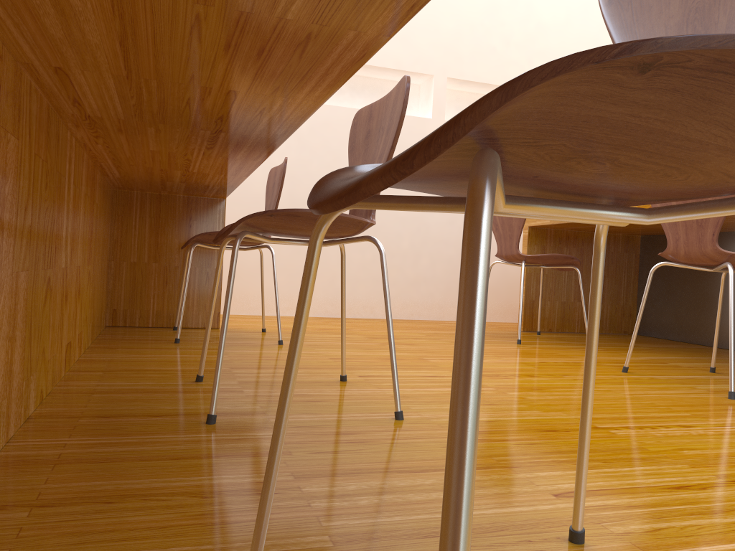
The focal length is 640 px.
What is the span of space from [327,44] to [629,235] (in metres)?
3.18

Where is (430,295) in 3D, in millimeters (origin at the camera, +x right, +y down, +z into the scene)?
(378, 119, 3835)

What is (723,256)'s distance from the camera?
178 cm

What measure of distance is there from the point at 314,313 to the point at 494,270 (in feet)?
3.83

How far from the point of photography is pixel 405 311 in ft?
12.4

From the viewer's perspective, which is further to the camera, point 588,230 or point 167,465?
point 588,230

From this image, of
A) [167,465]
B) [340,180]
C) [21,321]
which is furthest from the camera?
[21,321]

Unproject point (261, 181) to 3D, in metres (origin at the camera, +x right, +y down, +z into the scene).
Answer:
(-0.58, -0.52, 3.51)

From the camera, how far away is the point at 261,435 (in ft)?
3.54

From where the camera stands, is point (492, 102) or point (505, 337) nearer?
point (492, 102)

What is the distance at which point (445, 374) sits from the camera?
1.82 m

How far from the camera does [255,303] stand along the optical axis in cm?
352

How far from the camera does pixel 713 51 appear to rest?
259 mm

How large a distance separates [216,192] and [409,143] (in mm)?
1589

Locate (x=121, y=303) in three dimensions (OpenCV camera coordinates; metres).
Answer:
(-1.00, 0.11, 2.59)

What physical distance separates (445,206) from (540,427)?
893mm

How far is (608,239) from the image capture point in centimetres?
352

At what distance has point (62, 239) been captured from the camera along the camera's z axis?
1.38 m

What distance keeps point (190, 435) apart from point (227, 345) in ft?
3.82

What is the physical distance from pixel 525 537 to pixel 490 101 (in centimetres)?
59

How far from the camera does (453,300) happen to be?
3883 mm

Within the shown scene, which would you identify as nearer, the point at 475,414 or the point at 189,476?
the point at 475,414

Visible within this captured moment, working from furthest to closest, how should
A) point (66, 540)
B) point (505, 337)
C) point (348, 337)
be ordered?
point (505, 337) > point (348, 337) > point (66, 540)
